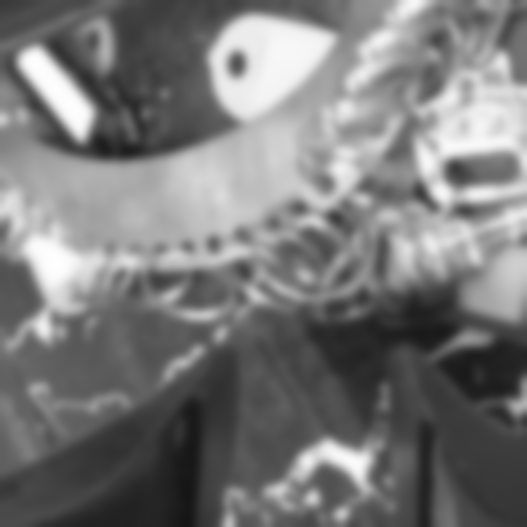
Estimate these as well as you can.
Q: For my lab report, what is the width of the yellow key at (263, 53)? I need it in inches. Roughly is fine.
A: 1 in or so.
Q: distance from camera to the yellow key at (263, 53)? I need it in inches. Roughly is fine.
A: Looks like 6 in.
